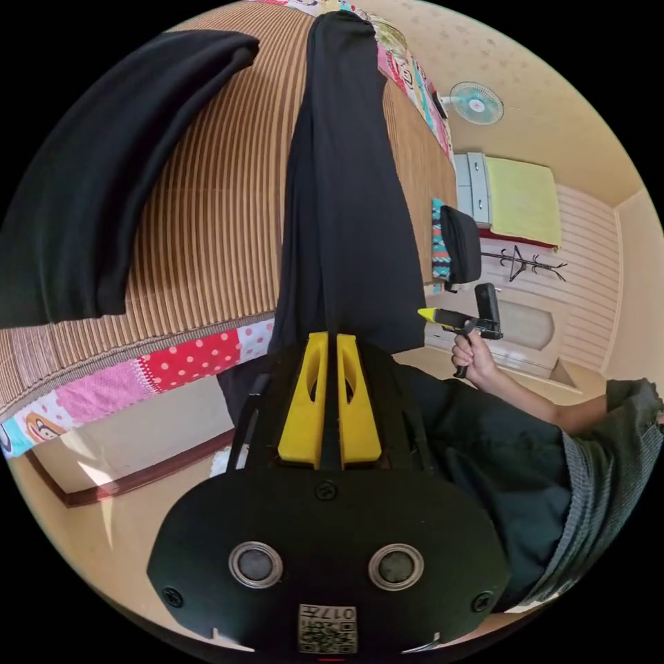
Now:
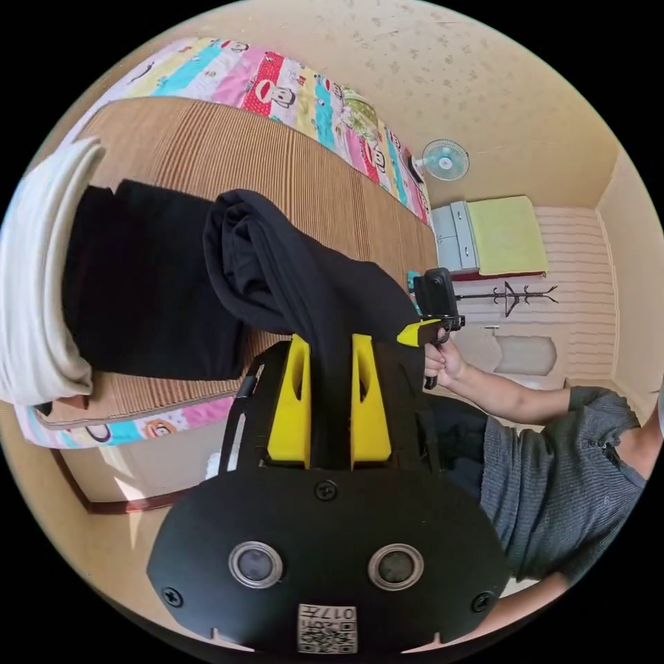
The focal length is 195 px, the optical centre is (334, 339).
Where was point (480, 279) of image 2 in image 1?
[490, 237]
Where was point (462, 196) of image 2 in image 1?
[481, 149]
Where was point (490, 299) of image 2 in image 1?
[497, 259]
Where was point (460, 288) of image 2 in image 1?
hidden
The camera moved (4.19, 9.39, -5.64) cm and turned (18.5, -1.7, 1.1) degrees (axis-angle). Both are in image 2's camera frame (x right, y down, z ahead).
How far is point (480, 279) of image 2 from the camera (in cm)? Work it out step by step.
Same point in image 1: (490, 237)
Lens distortion: too large to triangulate
Depth ≈ 201.8 cm
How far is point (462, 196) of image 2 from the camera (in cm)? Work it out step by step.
Same point in image 1: (481, 149)
Lens distortion: too large to triangulate
Depth ≈ 173.3 cm
